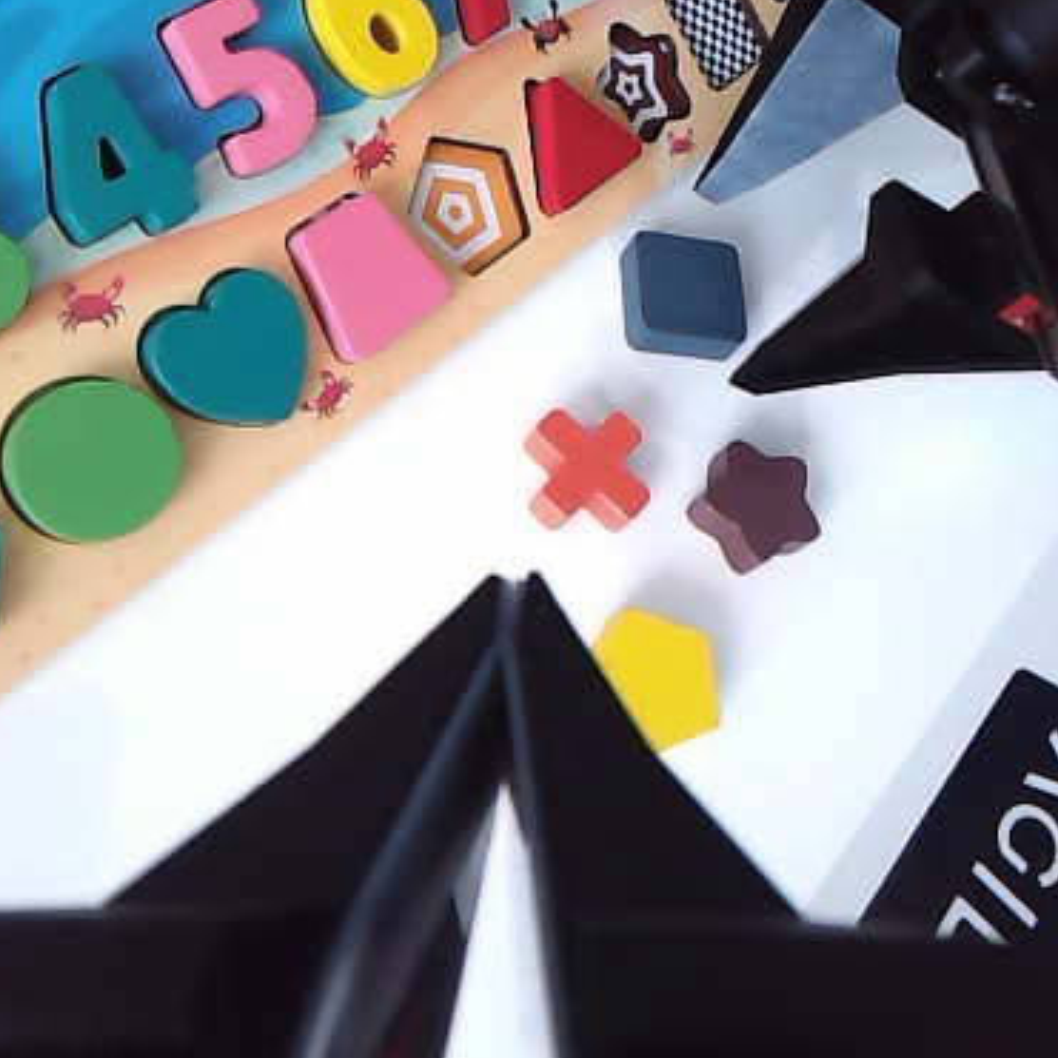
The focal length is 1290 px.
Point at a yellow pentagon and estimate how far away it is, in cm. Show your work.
Pixel: (657, 660)
Opposite edges: (634, 612), (696, 734)
Size in the image = √((696 − 634)² + (734 − 612)²) = 137 px
Actual size ≈ 3.1 cm
Distance from the camera = focal length × actual size ÷ size in the image = 1290 × 3.1 ÷ 137 = 29.2 cm
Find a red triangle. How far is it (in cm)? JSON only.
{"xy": [580, 146], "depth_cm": 33.4}
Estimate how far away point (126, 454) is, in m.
0.259
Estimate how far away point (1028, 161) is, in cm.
27.2
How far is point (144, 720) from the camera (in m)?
0.261
